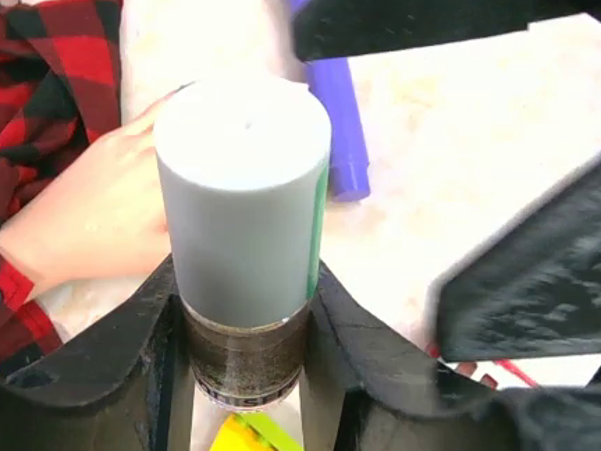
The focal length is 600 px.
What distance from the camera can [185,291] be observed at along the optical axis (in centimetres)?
9.8

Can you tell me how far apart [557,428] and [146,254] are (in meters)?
0.327

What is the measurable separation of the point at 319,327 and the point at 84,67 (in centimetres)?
34.4

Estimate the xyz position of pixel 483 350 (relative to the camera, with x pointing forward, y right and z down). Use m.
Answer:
(0.084, 0.024, 0.017)

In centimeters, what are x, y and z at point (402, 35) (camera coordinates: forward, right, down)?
(15.2, 2.5, -4.8)

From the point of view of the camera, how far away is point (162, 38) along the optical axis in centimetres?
45.3

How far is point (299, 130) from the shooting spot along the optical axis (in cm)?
7.6

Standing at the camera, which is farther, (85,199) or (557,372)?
(557,372)

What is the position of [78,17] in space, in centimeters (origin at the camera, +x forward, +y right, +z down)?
(40.7, -15.8, -14.8)

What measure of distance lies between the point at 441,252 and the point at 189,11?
26.6cm

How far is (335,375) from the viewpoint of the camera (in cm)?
8.0

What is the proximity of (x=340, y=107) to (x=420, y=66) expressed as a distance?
0.313 feet

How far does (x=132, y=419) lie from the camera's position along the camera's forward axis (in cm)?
6.5

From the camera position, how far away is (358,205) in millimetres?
423

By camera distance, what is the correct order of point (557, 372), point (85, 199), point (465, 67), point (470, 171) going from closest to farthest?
point (85, 199), point (557, 372), point (470, 171), point (465, 67)

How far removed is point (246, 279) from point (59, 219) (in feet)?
0.894

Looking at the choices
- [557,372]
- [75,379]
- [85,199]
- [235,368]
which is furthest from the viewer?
[557,372]

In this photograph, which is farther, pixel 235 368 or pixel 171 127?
pixel 235 368

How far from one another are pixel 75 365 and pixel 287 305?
33 mm

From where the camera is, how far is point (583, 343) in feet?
0.280

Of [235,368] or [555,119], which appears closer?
[235,368]

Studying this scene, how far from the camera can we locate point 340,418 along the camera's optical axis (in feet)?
0.231

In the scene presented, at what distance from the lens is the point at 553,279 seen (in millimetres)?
76
